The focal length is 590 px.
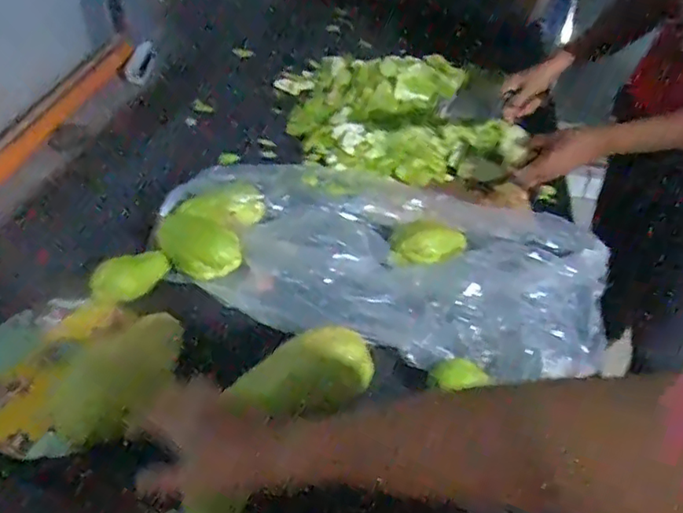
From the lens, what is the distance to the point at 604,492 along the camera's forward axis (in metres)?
0.48

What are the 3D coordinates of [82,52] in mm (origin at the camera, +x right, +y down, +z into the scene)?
(-468, -370, 1103)

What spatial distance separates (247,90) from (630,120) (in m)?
0.65

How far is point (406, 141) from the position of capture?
104.0 cm

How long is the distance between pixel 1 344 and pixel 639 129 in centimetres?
85.1

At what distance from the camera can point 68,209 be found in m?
0.77

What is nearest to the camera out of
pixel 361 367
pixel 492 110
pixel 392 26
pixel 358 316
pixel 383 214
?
pixel 361 367

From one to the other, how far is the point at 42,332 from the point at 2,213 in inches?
6.56

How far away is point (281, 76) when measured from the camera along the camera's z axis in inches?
49.72

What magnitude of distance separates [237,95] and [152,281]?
0.46m

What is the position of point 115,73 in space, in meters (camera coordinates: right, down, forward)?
(-0.410, -0.333, 1.103)

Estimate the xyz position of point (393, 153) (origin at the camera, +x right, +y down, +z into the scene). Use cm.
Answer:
(9.2, -18.2, 104.2)

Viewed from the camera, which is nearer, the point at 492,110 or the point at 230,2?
the point at 492,110

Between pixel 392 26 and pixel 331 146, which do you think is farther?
pixel 392 26

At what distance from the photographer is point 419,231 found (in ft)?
2.63

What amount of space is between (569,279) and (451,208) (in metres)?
0.22

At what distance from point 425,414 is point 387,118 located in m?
0.73

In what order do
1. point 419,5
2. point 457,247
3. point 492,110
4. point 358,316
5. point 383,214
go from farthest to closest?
point 419,5 > point 492,110 > point 383,214 > point 457,247 > point 358,316

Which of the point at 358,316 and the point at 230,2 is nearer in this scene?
the point at 358,316

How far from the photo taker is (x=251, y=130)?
1054 mm

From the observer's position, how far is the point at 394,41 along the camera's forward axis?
1253mm

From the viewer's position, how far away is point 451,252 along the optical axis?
76.4 cm

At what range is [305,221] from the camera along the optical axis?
0.77 metres
